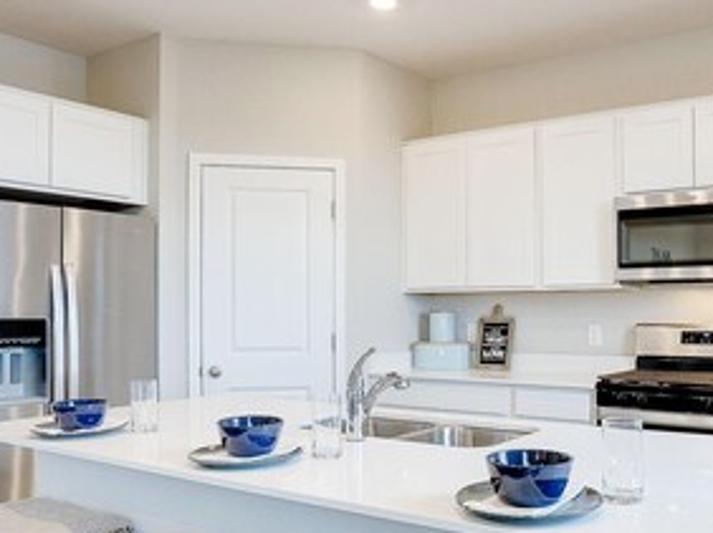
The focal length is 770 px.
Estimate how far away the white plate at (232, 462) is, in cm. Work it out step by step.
Edges: (187, 456), (298, 456)
True size ≈ 26.4 cm
Size in pixels = 298 - 187 = 111 px
Depth = focal length · true size / size in pixels = 770 · 26.4 / 111 = 183.1 cm
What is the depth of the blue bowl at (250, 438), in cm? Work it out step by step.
Edges: (217, 423), (283, 423)
True size ≈ 16.0 cm
Size in pixels = 283 - 217 = 66 px
Depth = focal length · true size / size in pixels = 770 · 16.0 / 66 = 186.7 cm
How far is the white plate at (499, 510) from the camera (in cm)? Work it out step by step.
Edges: (455, 498), (601, 505)
True size ≈ 26.8 cm
Size in pixels = √((601 - 455)² + (505 - 498)²) = 146 px
Depth = focal length · true size / size in pixels = 770 · 26.8 / 146 = 141.3 cm
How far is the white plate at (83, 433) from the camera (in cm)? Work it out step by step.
Edges: (30, 432), (131, 427)
True size ≈ 28.8 cm
Size in pixels = √((131 - 30)² + (432 - 427)²) = 101 px
Depth = focal length · true size / size in pixels = 770 · 28.8 / 101 = 219.6 cm
